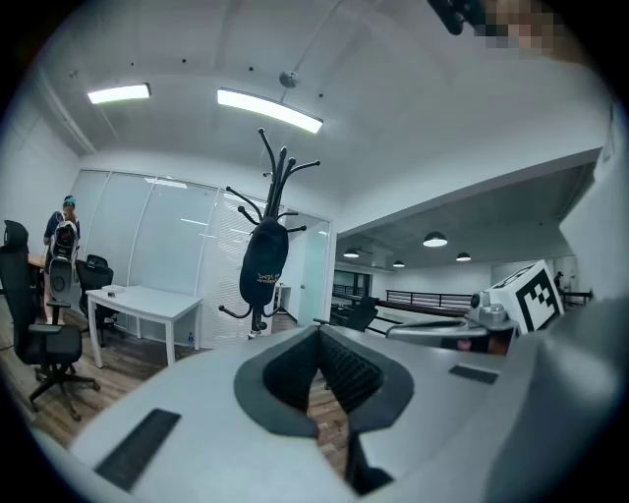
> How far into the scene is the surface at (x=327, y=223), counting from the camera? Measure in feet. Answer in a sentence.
By my estimate, the surface at (x=327, y=223) is 9.1 ft from the camera.
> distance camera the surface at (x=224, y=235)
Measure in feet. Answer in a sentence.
From where the picture was taken, the surface at (x=224, y=235) is about 6.4 ft away.
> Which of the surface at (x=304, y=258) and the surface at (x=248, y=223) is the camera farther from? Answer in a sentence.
Of the pair the surface at (x=304, y=258) and the surface at (x=248, y=223), the one farther out is the surface at (x=304, y=258).
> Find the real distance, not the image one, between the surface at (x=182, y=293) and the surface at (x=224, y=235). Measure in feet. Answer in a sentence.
distance from the surface at (x=182, y=293) to the surface at (x=224, y=235) is roughly 3.3 ft
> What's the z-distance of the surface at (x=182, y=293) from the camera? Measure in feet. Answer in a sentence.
The surface at (x=182, y=293) sits 5.2 ft from the camera.
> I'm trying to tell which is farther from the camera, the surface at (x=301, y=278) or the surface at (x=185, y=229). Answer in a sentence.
Between the surface at (x=301, y=278) and the surface at (x=185, y=229), the greater distance from the camera belongs to the surface at (x=301, y=278).
